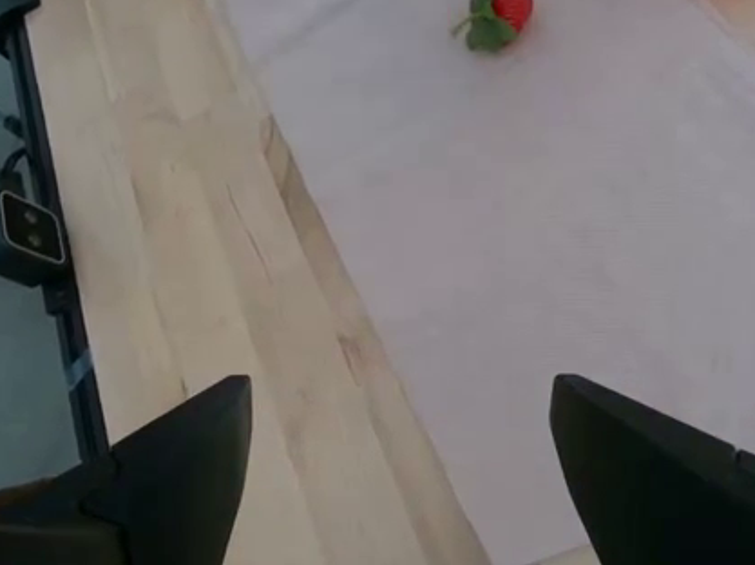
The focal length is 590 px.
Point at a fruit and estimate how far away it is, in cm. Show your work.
Pixel: (495, 20)
Edges: (469, 6), (520, 30)
Span in the image = √((520 − 469)² + (30 − 6)²) = 56 px
Actual span ≈ 3.1 cm
Distance from the camera = focal length × actual span / span in the image = 590 × 3.1 / 56 = 32.7 cm
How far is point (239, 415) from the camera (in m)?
0.095
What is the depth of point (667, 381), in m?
0.261
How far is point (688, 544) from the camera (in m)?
0.071
